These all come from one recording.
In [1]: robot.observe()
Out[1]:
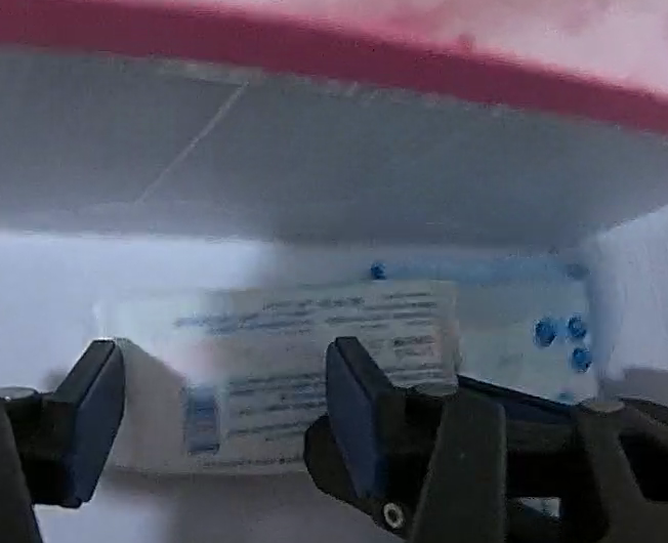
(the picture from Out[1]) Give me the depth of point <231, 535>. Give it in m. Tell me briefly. Relative to the camera, point <231, 535> sits at a depth of 0.20 meters.
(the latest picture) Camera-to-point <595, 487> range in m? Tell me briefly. The z-distance from the camera to point <595, 487> is 0.08 meters.
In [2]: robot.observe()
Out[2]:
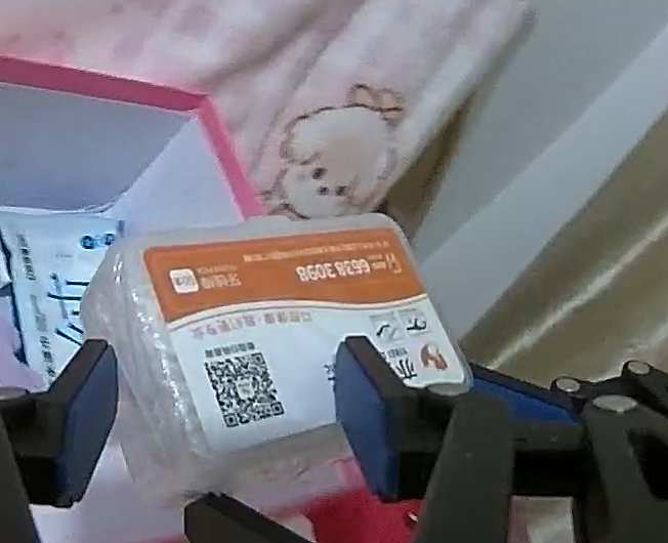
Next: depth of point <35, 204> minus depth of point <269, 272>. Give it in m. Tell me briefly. Point <35, 204> is more remote from the camera than point <269, 272> by 0.21 meters.
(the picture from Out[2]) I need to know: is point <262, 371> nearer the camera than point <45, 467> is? no
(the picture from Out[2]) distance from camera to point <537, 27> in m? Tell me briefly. Measured from the camera, point <537, 27> is 0.80 meters away.
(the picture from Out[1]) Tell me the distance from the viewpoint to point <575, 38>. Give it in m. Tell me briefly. From the lens, point <575, 38> is about 0.17 meters away.
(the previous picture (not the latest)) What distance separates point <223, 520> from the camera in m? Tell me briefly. In camera coordinates, point <223, 520> has a depth of 0.20 meters.
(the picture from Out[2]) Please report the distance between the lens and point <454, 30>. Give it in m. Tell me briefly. Seen from the camera, point <454, 30> lies at a depth of 0.46 meters.
